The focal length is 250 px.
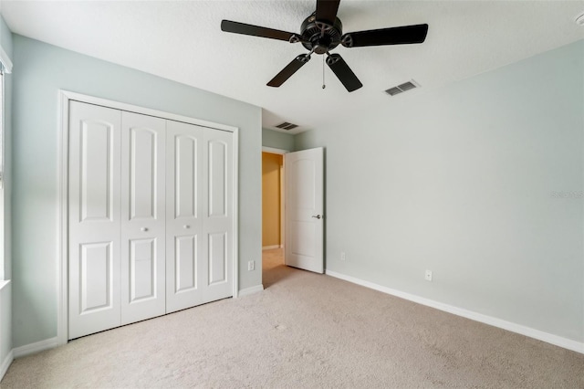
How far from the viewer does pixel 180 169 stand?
2.70 meters

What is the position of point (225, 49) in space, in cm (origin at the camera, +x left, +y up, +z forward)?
(56, 122, 213)

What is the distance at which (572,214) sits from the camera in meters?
2.09

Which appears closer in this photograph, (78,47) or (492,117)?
(78,47)

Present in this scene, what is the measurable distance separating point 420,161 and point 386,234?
1015mm

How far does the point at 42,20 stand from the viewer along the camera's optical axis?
1812mm

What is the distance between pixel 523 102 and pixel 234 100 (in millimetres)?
2961

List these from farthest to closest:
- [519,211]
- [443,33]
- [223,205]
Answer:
[223,205], [519,211], [443,33]

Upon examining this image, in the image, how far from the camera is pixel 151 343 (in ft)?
6.86

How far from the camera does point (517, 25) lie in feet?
6.07

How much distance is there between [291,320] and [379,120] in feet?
8.89

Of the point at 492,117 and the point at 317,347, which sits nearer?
the point at 317,347

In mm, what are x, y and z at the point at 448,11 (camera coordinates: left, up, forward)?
(-1060, 1239, 1721)

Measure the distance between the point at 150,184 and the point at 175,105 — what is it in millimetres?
886

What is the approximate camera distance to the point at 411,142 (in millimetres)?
3123

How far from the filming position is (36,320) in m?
2.01

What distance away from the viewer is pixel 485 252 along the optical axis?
2.52 m

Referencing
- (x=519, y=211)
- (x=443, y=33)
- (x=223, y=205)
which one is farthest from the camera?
(x=223, y=205)

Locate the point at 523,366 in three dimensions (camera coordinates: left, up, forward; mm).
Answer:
(-1678, -1248, 1843)

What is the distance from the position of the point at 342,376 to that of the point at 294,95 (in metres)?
2.75

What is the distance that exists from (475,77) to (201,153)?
2994mm

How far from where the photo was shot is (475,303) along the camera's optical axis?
8.42ft

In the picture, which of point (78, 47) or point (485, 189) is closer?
point (78, 47)
